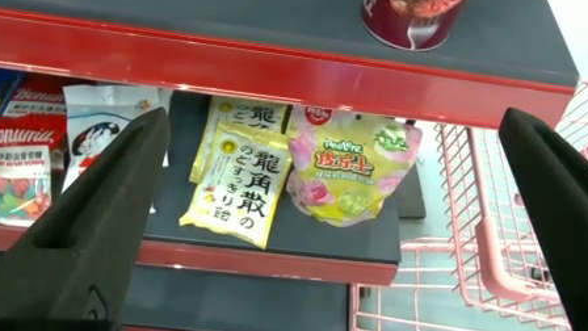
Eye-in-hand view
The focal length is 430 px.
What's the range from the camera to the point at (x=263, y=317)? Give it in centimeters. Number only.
98.6
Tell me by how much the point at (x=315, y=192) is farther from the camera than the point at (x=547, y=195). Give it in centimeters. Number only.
53.0
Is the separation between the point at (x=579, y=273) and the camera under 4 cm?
nope
